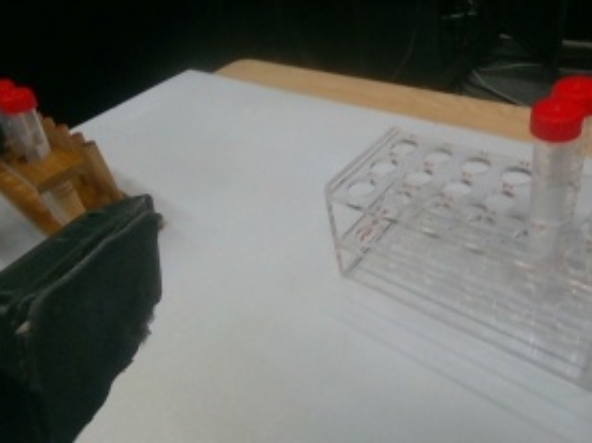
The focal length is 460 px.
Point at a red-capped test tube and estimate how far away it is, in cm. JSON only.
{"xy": [556, 116], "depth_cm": 19.2}
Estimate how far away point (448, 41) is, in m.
1.72
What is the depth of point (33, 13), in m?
1.00
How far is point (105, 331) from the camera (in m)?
0.07
